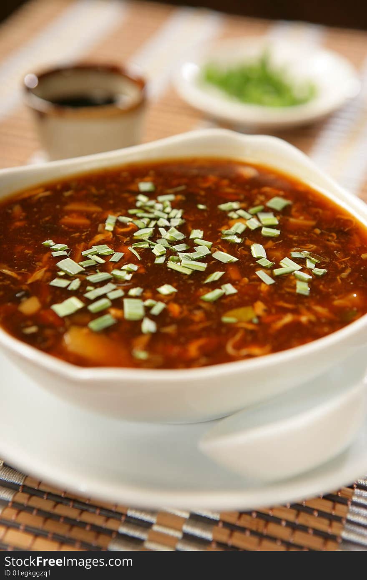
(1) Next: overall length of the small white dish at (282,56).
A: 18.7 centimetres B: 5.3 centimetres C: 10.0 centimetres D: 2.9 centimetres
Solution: C
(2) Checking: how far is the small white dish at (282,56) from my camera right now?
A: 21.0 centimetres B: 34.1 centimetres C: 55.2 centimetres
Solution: C
